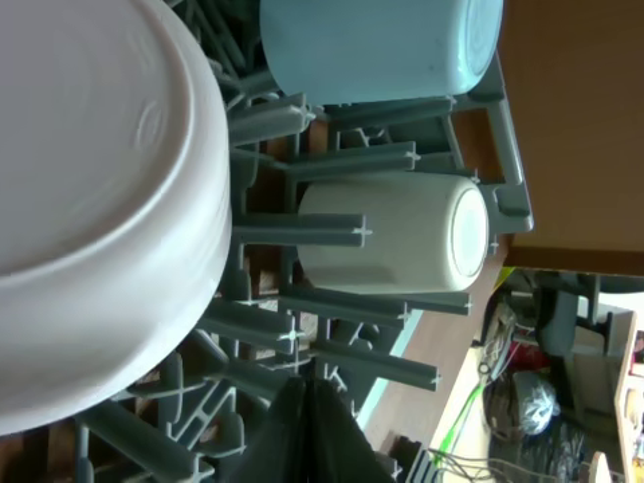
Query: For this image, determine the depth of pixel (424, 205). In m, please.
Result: 0.203
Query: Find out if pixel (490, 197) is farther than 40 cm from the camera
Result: nope
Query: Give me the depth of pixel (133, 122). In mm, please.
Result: 88
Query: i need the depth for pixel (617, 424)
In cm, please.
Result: 248.3
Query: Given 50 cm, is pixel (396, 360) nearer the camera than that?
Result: yep
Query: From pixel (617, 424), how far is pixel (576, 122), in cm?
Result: 269.8
